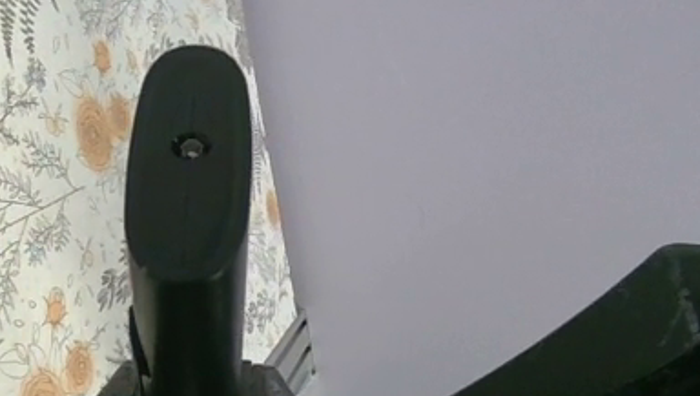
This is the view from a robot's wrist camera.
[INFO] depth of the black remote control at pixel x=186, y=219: 0.085 m
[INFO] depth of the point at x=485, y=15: 0.799 m
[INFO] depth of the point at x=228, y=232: 0.085 m
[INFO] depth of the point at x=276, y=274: 0.792 m
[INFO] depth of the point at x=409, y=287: 0.857 m
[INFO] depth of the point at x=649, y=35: 0.782 m
